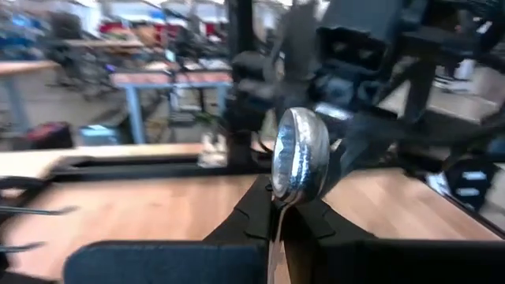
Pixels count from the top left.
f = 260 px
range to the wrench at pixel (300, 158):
3 inches
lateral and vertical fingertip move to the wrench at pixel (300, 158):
0 inches to the right and 1 inch up
